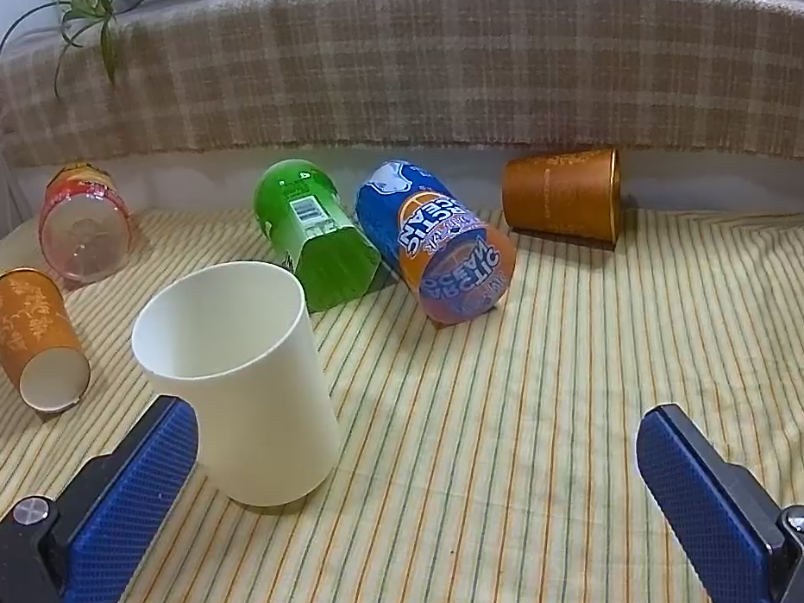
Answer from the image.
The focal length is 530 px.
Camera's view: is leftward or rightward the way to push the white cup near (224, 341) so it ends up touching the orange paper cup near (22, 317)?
Leftward

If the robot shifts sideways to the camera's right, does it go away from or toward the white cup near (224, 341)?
Away from

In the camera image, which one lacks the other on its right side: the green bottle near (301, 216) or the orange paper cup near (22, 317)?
The green bottle

